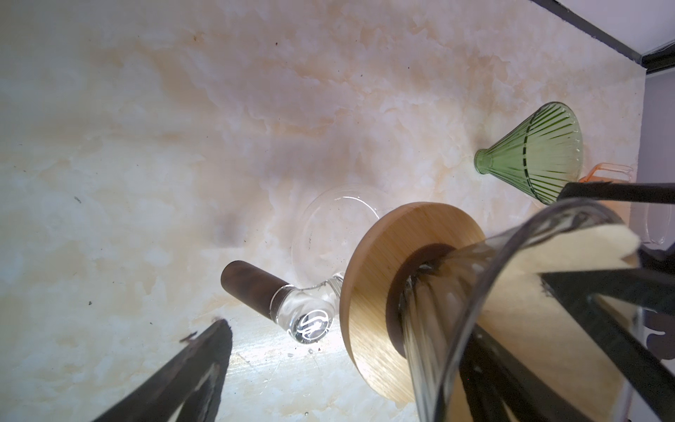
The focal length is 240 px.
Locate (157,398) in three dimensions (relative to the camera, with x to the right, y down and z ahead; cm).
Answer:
(-4.6, 4.7, 5.9)

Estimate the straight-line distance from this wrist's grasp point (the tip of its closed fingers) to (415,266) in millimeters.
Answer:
50

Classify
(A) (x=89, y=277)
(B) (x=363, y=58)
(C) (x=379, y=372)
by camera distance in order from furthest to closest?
(B) (x=363, y=58)
(A) (x=89, y=277)
(C) (x=379, y=372)

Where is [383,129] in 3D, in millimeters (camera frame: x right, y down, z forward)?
(45, -71, 249)

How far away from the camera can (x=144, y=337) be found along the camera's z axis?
179 mm

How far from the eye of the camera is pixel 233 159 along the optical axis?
196mm

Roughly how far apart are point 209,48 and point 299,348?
25.7 centimetres

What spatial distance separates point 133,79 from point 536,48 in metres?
0.48

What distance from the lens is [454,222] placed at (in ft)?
0.42

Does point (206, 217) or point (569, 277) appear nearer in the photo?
point (569, 277)

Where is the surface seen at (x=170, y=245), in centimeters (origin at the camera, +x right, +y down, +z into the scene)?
(-13.3, 3.3, 18.2)

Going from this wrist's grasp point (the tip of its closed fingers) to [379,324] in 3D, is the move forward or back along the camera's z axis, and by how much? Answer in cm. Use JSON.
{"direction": "forward", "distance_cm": 1.9}

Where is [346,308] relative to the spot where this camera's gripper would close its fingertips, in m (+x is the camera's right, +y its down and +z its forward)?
(0.003, -0.005, 0.014)

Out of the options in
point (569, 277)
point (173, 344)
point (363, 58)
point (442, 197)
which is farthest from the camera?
point (442, 197)

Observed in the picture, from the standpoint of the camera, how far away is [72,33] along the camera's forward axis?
0.511 ft

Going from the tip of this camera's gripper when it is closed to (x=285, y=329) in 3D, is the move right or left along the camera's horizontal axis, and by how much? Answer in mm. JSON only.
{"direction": "left", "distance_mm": 27}

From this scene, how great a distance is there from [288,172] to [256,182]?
1.14 inches

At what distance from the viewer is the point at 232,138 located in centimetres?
19.5

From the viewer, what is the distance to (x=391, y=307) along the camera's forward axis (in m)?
0.12

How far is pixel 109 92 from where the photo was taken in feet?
0.54

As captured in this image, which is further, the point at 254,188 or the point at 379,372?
the point at 254,188

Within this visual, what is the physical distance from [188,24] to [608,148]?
66.0 cm

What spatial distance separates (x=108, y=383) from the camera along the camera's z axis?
0.17 m

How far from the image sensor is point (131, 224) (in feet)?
0.57

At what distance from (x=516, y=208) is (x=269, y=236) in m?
0.34

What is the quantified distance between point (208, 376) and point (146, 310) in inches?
5.66

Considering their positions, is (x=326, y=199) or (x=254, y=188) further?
(x=326, y=199)
